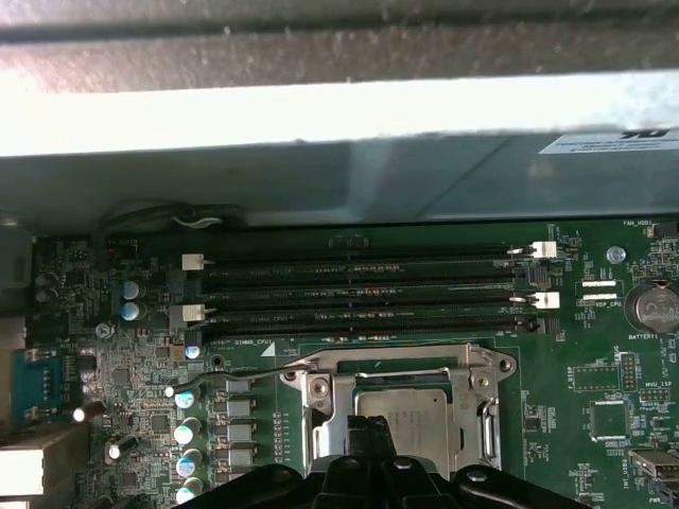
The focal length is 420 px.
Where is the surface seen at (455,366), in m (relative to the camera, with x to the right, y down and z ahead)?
(0.050, 0.046, 0.181)

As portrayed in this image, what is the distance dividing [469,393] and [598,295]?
73 mm

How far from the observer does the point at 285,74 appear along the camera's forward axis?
0.122 ft

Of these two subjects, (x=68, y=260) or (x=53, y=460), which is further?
(x=68, y=260)

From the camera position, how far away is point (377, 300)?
7.19 inches

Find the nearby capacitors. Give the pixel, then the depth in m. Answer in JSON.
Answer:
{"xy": [186, 435], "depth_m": 0.174}

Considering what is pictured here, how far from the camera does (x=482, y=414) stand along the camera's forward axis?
0.177m

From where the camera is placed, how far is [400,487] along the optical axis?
3.84 inches

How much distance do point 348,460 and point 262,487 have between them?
23mm

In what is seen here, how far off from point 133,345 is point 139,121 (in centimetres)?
17.2

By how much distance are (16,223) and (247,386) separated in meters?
0.102

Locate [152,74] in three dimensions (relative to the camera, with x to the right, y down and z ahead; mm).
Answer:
(-17, -17, 37)

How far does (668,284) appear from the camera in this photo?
17.7 centimetres

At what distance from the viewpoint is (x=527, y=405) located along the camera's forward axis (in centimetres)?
18.2

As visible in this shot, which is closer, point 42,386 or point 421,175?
point 421,175

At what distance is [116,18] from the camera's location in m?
0.037

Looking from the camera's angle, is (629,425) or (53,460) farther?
(629,425)

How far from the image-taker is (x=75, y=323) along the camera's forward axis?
0.608 ft
